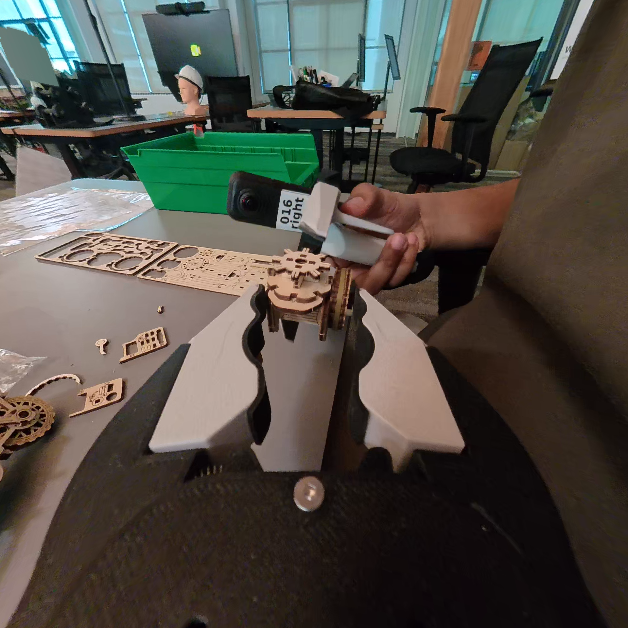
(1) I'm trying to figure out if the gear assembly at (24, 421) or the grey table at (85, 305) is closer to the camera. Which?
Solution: The gear assembly is in front.
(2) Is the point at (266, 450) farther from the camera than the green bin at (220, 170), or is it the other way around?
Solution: That's the green bin at (220, 170).
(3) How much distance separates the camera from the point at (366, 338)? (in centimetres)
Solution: About 10.1 centimetres from the camera.
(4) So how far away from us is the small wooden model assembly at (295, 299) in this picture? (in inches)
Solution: 4.9 inches.
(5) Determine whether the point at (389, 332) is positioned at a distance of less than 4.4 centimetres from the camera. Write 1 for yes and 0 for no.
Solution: 0
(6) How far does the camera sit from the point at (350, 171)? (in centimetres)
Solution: It's about 283.0 centimetres away.
